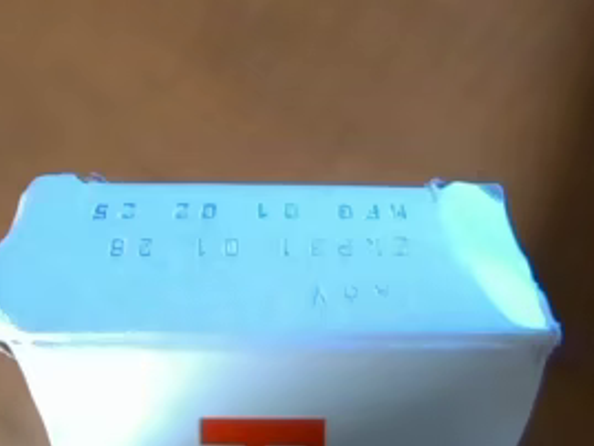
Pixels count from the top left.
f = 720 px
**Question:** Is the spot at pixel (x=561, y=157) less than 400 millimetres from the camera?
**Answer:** yes

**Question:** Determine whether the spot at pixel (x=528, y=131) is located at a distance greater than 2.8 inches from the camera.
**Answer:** yes

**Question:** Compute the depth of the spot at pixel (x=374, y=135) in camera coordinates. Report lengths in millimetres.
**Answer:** Approximately 180 millimetres.

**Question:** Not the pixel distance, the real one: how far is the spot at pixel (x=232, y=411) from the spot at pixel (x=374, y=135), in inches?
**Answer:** Around 5.1 inches, point to point.

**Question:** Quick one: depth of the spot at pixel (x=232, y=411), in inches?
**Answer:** The camera is 2.4 inches from the spot at pixel (x=232, y=411).

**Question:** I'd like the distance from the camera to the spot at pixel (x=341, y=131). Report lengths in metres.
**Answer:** Depth: 0.184 metres.

